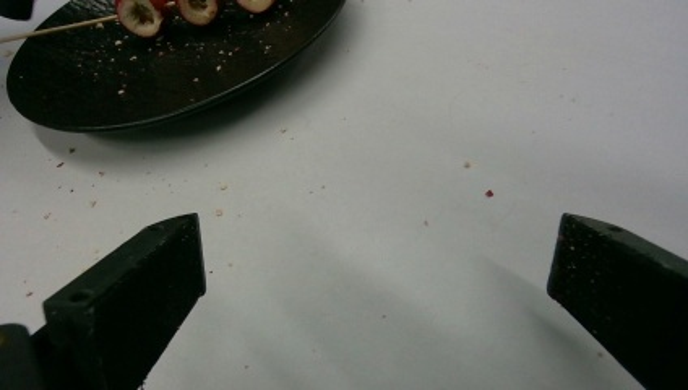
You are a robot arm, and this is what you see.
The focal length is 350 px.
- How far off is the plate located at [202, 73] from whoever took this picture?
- 189 millimeters
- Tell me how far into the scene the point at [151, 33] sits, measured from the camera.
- 219 millimeters
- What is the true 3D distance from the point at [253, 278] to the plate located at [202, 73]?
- 122 millimeters
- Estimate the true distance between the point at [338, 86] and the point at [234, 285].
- 110 millimeters
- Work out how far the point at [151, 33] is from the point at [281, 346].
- 210 millimeters
